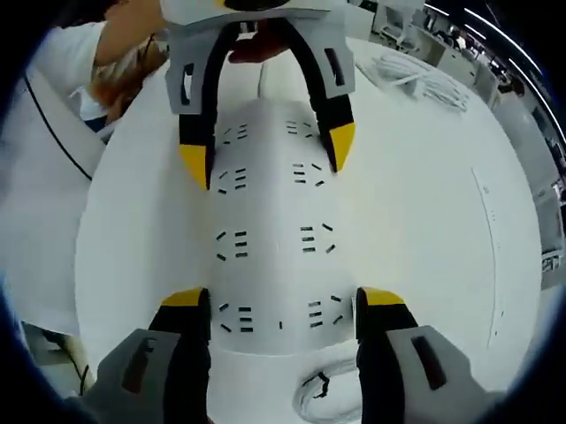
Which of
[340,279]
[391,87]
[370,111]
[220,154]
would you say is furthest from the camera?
[391,87]

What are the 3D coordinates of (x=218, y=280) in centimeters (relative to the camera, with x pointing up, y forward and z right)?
(-4.1, 10.1, -3.8)

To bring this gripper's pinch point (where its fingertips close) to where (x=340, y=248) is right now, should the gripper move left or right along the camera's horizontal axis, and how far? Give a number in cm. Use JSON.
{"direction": "right", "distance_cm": 2.5}

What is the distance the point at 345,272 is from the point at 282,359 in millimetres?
80

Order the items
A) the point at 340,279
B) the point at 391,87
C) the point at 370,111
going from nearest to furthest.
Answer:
the point at 340,279 → the point at 370,111 → the point at 391,87

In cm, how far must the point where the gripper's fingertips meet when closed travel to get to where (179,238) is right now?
10.2

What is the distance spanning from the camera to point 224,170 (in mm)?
128

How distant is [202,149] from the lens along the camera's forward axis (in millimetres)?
113

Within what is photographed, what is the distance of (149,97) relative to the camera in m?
0.215

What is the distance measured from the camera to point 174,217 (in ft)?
0.465

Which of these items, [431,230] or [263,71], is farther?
[263,71]

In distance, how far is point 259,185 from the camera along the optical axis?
116mm

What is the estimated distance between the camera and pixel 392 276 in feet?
0.407

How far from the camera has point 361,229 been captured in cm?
13.8

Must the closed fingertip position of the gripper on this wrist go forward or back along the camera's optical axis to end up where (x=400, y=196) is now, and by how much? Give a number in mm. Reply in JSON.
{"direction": "forward", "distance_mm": 20}

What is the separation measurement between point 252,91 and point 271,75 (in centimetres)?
4.9

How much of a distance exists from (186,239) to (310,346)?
119mm

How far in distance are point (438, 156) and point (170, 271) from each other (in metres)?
0.313

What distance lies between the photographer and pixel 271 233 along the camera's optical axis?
0.346 feet

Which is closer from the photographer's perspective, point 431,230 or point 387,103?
point 431,230

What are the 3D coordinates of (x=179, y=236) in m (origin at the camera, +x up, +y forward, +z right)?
(-0.021, 0.136, -0.085)

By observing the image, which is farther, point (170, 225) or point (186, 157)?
point (170, 225)

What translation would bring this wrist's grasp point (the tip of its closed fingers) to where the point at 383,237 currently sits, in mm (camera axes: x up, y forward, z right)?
(34, 8, 71)

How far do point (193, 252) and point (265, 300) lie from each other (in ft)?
0.244

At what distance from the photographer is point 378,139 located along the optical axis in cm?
17.1

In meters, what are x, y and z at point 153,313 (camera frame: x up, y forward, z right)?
(-0.087, 0.113, -0.109)

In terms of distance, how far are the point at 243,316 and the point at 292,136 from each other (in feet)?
0.410
